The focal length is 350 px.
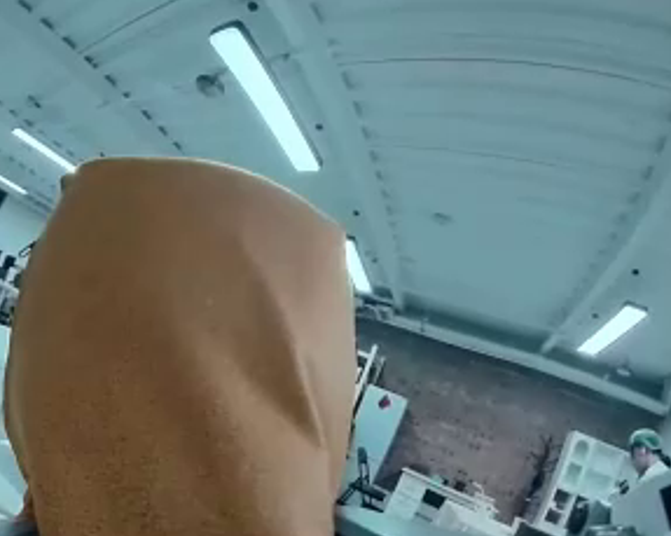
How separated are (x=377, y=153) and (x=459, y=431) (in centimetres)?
376.2

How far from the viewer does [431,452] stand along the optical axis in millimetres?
4647

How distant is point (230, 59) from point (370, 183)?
5.129 ft

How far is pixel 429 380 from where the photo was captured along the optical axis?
16.702 ft

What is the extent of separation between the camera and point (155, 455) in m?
0.053

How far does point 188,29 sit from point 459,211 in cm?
248.8

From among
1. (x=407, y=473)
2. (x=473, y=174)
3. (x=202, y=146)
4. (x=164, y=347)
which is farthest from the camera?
(x=407, y=473)

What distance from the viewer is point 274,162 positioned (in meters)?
3.391

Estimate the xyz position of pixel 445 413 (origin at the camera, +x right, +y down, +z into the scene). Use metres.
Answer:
(1.593, 1.884, 4.869)

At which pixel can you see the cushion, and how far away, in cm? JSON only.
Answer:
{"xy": [178, 450], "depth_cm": 5.5}

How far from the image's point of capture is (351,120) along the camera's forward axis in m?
2.542

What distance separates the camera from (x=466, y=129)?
8.031 ft

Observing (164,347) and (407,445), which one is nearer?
(164,347)

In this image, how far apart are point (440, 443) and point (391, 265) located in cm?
247.3

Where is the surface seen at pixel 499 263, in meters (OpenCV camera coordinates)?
(1.607, -0.080, 3.714)

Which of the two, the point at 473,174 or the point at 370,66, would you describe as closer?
the point at 370,66

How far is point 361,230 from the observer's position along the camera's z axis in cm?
410.0

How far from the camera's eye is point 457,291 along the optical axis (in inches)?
180.01
